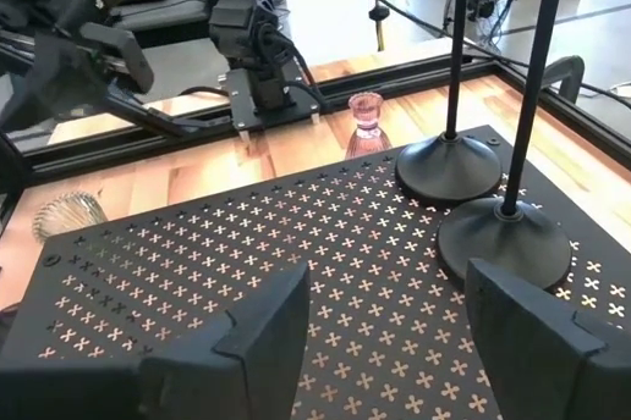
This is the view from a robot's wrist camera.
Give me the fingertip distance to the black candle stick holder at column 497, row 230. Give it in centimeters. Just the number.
10.6
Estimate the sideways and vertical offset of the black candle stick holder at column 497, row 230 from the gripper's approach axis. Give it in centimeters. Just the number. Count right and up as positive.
[6.1, -2.3]
